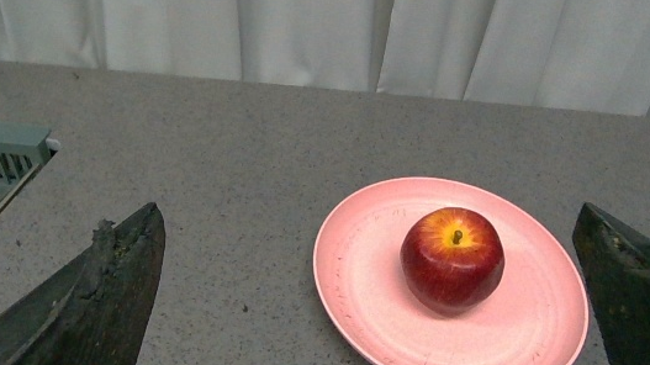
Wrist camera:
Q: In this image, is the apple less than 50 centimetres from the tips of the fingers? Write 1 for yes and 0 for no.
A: 1
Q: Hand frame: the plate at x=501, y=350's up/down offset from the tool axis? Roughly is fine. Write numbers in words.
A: Down twenty-seven centimetres.
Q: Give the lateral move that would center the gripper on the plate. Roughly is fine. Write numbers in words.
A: Right thirteen centimetres.
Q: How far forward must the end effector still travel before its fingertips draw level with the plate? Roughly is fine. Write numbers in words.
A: Sixteen centimetres.
